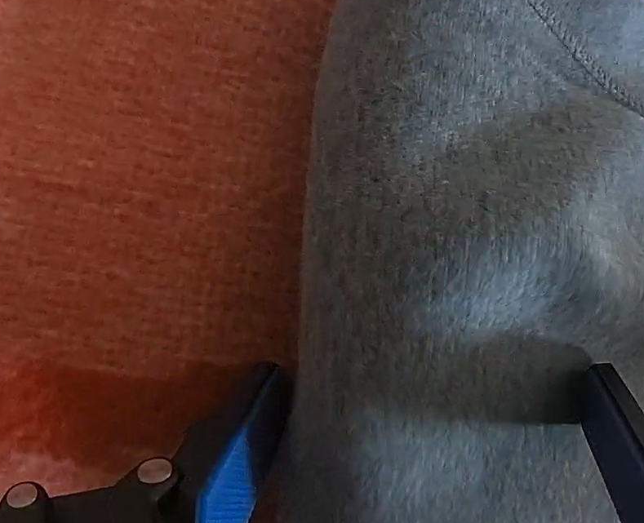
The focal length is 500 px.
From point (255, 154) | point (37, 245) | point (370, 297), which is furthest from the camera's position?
point (255, 154)

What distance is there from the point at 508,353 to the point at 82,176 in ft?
0.384

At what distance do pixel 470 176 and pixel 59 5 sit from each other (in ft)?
0.452

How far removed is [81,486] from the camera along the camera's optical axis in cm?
11.1

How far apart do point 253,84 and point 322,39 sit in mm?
29

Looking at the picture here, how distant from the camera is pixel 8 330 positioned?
114mm

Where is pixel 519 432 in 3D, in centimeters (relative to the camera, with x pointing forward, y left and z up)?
(10.7, -4.4, -4.1)

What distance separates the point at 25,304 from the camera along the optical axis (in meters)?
0.116

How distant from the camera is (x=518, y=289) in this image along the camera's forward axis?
101 mm

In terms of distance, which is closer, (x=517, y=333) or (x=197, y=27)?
(x=517, y=333)

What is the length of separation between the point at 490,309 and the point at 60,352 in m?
0.105

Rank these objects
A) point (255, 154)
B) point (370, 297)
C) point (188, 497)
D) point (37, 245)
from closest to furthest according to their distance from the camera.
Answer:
point (188, 497) < point (370, 297) < point (37, 245) < point (255, 154)

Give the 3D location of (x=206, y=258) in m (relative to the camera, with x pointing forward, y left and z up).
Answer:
(0.132, 0.031, 0.001)

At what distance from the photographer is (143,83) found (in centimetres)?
13.6

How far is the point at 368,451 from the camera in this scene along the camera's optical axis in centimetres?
9.8

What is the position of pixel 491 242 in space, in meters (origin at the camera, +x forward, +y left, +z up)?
(0.096, -0.034, 0.004)

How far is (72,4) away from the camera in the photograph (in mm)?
133

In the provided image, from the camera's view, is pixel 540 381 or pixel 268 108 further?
pixel 268 108

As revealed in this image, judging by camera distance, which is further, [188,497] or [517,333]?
[517,333]

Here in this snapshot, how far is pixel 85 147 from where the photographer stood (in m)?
0.128

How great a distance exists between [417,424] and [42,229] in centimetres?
10.6

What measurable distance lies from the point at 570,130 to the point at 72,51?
145 mm

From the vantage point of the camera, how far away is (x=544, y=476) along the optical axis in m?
0.109
